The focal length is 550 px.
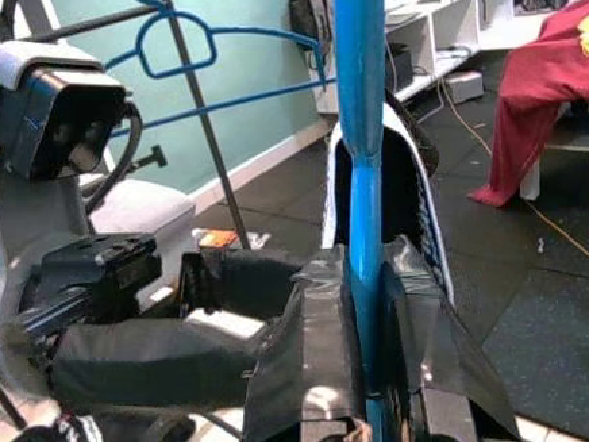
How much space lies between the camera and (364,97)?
8.4cm

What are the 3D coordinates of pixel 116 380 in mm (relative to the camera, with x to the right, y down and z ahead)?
(-50, 45, 157)

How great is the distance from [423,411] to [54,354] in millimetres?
140

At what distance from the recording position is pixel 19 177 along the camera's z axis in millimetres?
195

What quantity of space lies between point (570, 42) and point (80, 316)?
4.854 ft

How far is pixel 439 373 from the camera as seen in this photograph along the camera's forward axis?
6.8 cm

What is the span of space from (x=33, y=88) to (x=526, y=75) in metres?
1.410

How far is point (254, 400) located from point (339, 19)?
5.7 cm

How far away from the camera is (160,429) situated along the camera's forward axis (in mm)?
1039

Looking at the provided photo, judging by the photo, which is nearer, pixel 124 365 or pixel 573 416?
pixel 124 365

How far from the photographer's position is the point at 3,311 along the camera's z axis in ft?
0.643

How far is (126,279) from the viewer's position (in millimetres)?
200

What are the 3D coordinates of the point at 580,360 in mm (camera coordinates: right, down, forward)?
(571, 278, 1088)

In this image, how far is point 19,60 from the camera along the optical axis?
17.7 centimetres

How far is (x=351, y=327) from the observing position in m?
0.078

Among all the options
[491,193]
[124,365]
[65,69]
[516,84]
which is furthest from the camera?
[491,193]

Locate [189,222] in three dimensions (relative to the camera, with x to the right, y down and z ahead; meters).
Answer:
(-0.273, 0.003, 1.446)

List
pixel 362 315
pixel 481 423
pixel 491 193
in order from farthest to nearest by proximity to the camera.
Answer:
pixel 491 193, pixel 362 315, pixel 481 423

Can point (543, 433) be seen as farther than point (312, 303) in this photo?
Yes

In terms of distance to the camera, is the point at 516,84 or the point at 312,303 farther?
the point at 516,84

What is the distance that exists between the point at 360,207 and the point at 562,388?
1125mm

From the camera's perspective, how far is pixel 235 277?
209mm

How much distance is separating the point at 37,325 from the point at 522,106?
1384 millimetres
